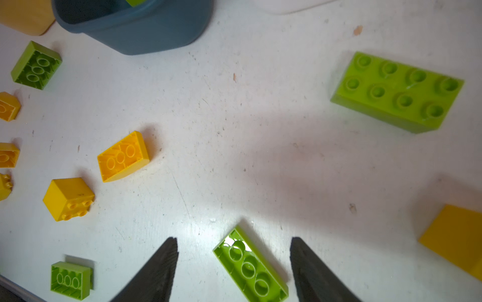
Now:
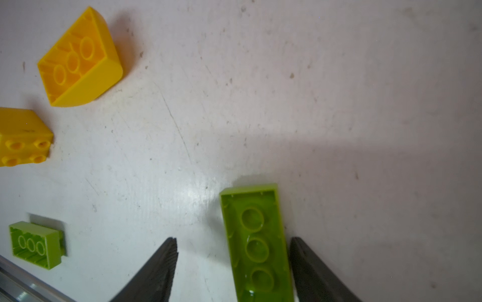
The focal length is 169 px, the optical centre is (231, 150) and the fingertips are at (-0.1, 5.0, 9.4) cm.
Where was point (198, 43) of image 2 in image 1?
[194, 147]
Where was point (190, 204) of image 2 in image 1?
[188, 245]
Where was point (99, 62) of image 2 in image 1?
[138, 160]
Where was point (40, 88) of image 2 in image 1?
[91, 165]
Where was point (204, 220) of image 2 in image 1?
[198, 256]
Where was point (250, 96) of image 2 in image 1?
[223, 179]
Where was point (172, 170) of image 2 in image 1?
[177, 222]
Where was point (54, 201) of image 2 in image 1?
[88, 245]
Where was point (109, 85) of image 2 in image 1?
[139, 168]
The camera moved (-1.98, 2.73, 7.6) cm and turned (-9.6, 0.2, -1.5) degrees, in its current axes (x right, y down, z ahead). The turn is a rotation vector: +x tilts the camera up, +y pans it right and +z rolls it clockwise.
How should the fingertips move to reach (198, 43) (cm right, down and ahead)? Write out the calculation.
Match in image 1: (194, 147)
Lens distortion: small, but non-square pixels can throw off triangulation
Estimated depth ≈ 10.5 cm
Right of the camera ≈ -2.0 cm
Down from the camera ≈ -6.2 cm
Offset = (right, down, depth) − fingertips = (-2.0, -6.2, 10.5) − (-0.1, 5.0, 9.4) = (-1.9, -11.2, 1.1) cm
Is that point where the fingertips would close? no
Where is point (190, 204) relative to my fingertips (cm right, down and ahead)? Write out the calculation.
Match in image 1: (188, 245)
Lens distortion: small
With the camera's turn undone = (188, 245) rotated by (9.6, -0.2, 1.5) degrees = (189, 210)
Parallax in y = 210 − 204 = 6 px, too small to triangulate
Estimated depth ≈ 11.7 cm
Right of the camera ≈ -2.8 cm
Down from the camera ≈ 3.5 cm
Offset = (right, down, depth) − fingertips = (-2.8, 3.5, 11.7) − (-0.1, 5.0, 9.4) = (-2.7, -1.5, 2.3) cm
Is that point where the fingertips would close? no
